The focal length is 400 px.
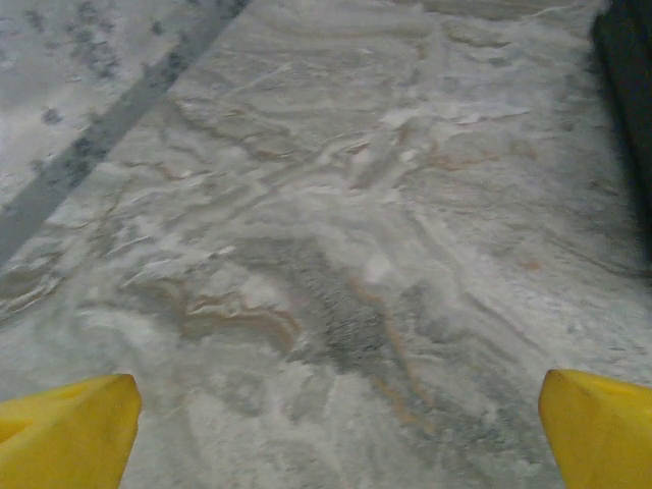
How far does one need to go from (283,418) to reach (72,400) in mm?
85

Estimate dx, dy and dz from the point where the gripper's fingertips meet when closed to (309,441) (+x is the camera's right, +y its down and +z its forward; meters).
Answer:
(-0.009, 0.035, 0.049)

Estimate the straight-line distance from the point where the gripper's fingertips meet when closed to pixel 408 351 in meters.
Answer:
0.071

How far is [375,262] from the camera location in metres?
0.183

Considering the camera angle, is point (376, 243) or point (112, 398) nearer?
point (112, 398)

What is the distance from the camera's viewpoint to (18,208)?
0.779 feet

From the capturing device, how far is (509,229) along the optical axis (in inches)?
7.33

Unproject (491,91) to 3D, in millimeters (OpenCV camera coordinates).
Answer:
(100, -96, 247)

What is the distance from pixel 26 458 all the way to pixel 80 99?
27.9cm

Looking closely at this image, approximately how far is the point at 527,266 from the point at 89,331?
195 millimetres

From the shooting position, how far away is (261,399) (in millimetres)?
152

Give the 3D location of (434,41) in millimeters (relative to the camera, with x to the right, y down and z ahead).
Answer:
(75, -147, 286)

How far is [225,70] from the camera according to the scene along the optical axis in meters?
0.289

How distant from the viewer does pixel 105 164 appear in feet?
0.790

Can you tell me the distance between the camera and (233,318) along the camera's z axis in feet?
0.566

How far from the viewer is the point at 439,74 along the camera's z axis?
262 millimetres

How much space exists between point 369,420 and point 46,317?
15.2 centimetres

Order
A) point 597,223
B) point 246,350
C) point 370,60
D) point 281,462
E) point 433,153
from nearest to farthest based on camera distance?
1. point 281,462
2. point 246,350
3. point 597,223
4. point 433,153
5. point 370,60

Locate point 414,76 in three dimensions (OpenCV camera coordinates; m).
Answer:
(0.055, -0.111, 0.263)

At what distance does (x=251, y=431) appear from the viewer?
0.145 m

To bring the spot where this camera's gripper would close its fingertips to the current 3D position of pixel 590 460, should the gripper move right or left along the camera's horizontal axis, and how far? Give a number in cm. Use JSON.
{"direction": "right", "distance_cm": 4.9}

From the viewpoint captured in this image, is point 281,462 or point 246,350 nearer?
point 281,462

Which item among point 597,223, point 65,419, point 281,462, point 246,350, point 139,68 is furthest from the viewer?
point 139,68

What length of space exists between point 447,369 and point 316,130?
155mm

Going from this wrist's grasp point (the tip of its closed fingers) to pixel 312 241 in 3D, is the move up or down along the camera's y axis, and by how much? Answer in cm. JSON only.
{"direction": "up", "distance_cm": 3.7}

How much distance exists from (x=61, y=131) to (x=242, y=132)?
128 mm
